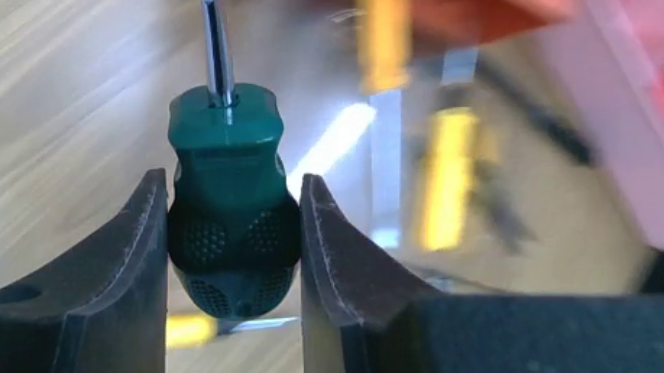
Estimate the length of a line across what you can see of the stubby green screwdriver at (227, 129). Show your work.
Physical size ≈ 2.5 cm
Edges: (168, 129), (282, 129)
Size in pixels = 282 - 168 = 114 px
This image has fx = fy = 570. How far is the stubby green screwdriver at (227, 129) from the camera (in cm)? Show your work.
Distance = focal length · physical size / size in pixels = 570 · 2.5 / 114 = 12.5 cm
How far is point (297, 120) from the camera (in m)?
0.403
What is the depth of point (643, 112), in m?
0.458
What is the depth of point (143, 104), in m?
0.357
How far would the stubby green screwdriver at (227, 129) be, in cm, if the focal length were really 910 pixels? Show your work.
Distance = focal length · physical size / size in pixels = 910 · 2.5 / 114 = 20.0 cm
